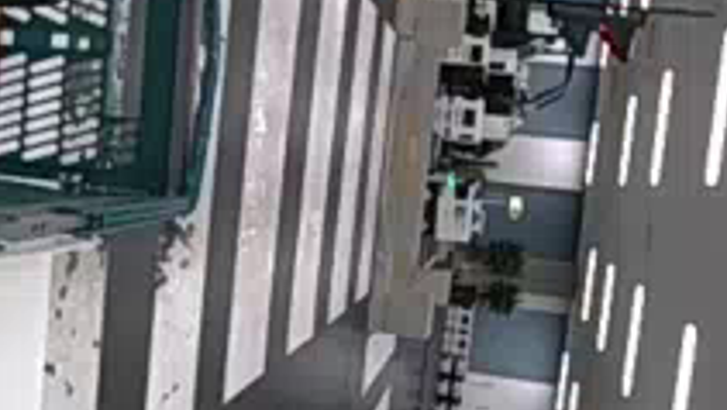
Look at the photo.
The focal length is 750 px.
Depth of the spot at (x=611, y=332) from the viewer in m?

9.8 metres

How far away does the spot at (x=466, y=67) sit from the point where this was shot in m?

9.1 metres

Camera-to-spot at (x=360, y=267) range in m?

5.9 metres

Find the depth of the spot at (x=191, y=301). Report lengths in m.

2.7 metres

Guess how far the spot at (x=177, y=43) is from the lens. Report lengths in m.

0.4 metres

